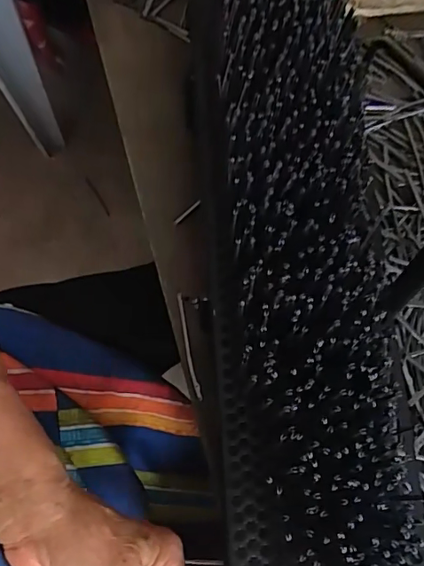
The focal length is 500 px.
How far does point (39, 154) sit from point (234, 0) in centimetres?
74.9

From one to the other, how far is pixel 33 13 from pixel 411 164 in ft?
2.760

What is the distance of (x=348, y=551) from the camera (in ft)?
0.935

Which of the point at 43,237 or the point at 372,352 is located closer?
the point at 372,352

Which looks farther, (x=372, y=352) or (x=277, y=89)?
(x=277, y=89)

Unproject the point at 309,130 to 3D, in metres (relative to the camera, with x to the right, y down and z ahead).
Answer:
(0.075, -0.112, 0.416)

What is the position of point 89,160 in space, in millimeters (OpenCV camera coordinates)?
(-249, -236, 1087)

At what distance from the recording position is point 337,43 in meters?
0.460

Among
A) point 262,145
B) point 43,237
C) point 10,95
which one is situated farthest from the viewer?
point 43,237

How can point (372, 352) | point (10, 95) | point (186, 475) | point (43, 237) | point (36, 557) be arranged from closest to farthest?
point (36, 557) → point (372, 352) → point (186, 475) → point (10, 95) → point (43, 237)

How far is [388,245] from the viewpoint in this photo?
1.654ft

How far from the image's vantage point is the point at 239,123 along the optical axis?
1.399ft

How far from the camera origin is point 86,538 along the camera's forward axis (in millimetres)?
245

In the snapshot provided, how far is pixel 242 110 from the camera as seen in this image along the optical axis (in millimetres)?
428

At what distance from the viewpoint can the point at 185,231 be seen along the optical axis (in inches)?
20.53

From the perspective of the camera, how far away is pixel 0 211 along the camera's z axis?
1.133 metres

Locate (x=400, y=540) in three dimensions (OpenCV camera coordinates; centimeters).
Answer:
(11.9, 16.3, 29.2)

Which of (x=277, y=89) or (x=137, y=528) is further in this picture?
(x=277, y=89)

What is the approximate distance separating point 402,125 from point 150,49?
27.9 centimetres

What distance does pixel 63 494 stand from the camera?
0.833ft

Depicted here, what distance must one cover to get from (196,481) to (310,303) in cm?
31.7

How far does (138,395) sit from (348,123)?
1.022 feet

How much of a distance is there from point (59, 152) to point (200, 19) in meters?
0.596
